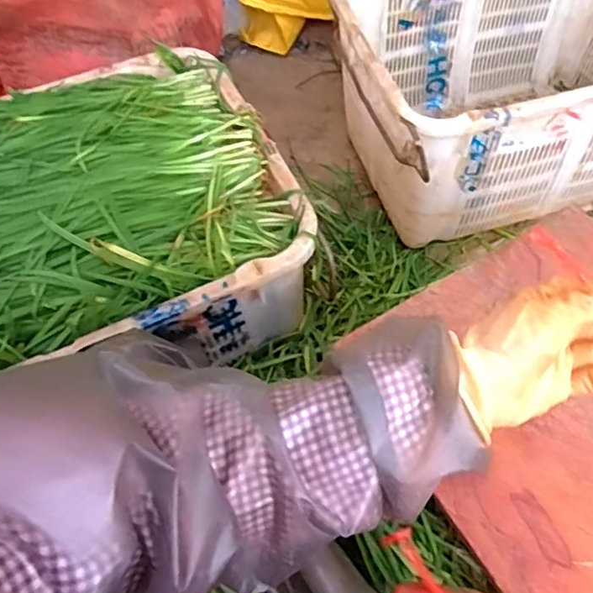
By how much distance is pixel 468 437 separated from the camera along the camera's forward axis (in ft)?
0.99

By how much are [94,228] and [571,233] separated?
0.59 m

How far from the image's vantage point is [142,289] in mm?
672

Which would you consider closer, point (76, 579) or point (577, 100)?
point (76, 579)

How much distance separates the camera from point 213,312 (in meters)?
0.74

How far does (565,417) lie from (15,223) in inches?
26.22

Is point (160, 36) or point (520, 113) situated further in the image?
point (160, 36)

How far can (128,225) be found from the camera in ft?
2.32

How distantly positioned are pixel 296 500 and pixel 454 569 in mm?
418

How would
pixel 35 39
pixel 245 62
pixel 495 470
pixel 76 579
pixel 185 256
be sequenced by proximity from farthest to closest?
pixel 245 62
pixel 35 39
pixel 185 256
pixel 495 470
pixel 76 579

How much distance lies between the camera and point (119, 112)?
0.81 metres

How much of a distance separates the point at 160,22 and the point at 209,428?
3.767 ft

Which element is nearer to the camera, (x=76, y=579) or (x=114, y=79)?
(x=76, y=579)

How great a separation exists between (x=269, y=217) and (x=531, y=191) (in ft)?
1.98

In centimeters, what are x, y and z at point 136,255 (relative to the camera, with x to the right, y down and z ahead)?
(-18.1, -4.6, 67.1)

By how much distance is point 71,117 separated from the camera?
0.82 m

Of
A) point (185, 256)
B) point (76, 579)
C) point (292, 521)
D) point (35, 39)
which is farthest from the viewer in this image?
point (35, 39)

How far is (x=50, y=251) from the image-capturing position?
0.68 meters

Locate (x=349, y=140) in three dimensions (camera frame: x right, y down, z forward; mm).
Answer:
(129, -369, 1340)

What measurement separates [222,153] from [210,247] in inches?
5.73

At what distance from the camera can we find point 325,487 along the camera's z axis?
1.096 feet

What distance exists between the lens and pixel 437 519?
2.014 ft

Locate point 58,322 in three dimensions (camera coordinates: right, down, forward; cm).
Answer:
(-26.3, 2.9, 66.2)
